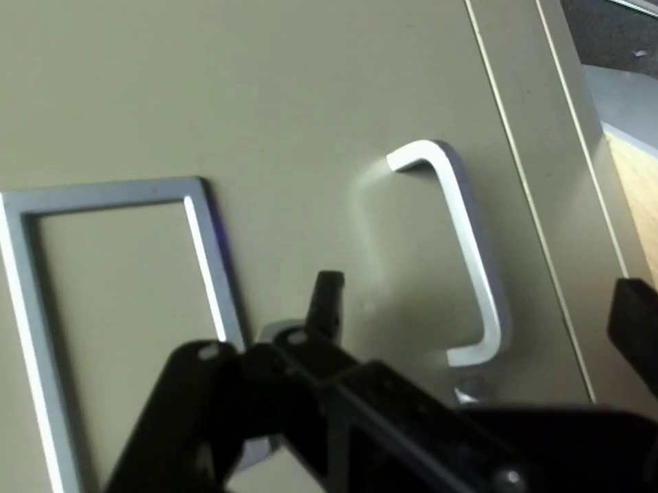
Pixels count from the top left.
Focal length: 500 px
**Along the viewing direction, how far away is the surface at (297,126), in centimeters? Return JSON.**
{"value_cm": 20.7}

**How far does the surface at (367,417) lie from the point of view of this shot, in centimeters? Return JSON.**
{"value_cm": 8.5}

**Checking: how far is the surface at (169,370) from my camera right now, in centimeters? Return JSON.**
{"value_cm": 10.6}

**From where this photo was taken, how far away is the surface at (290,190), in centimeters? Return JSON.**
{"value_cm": 19.8}

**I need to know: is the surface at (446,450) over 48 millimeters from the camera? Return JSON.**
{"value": true}

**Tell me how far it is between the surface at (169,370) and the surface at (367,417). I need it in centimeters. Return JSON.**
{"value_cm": 4.4}

